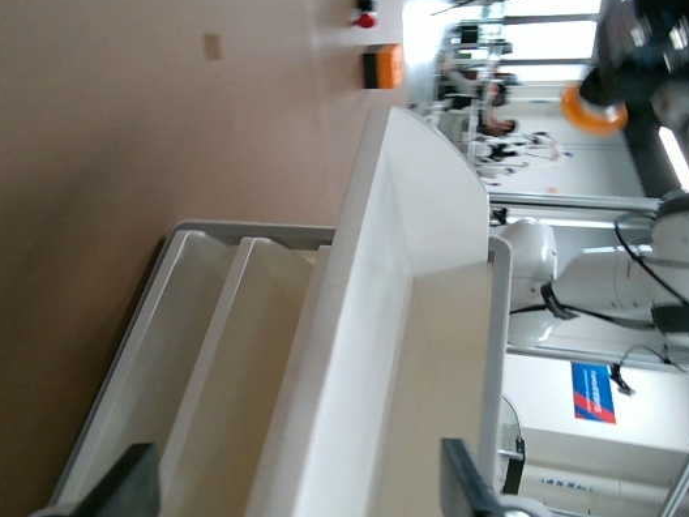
the open white plastic drawer near 304,375 depth ... 21.4 centimetres
estimated 3D distance, the surface at 257,62 to the open white plastic drawer near 304,375 ... 47.3 centimetres
the surface at 576,291 range from camera ... 82.6 centimetres
range to the surface at 226,413 ... 38.1 centimetres
farther item, the surface at 3,150 vs the surface at 522,505 ... the surface at 3,150
